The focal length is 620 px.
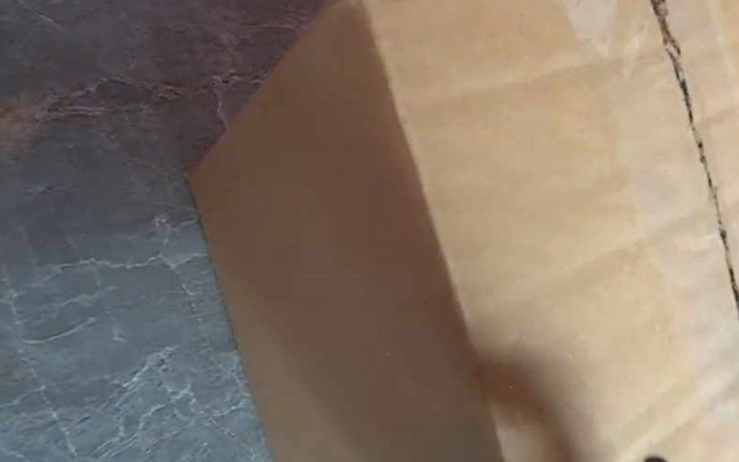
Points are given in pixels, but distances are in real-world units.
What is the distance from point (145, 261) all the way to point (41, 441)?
0.179 feet

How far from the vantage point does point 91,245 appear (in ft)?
0.78

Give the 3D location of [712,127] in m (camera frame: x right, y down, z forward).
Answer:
(0.075, -0.021, 0.123)

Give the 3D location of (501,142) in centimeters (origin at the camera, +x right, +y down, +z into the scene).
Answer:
(2.3, -1.4, 10.4)

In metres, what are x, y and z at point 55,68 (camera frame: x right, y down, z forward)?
(-0.101, -0.053, 0.238)

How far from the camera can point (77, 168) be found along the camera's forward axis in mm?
238

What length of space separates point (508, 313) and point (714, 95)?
71 mm

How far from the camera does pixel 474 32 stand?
104 millimetres

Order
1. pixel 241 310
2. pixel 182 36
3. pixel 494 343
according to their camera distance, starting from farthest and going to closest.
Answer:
pixel 182 36, pixel 241 310, pixel 494 343

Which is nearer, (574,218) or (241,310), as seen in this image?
(574,218)

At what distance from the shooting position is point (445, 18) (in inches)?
4.02

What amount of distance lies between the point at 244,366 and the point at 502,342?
6.27 inches

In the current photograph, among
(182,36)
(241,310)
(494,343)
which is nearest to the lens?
(494,343)

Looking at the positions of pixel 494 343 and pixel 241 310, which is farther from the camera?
pixel 241 310

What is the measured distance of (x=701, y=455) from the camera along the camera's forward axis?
0.11 m

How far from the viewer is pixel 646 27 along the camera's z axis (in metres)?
0.12

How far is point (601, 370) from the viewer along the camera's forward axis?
0.11m

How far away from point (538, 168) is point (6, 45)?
19.8 cm

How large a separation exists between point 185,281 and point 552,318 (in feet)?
0.55

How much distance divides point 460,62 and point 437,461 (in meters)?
0.07

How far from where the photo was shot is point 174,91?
25.1cm

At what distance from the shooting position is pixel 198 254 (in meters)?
0.25
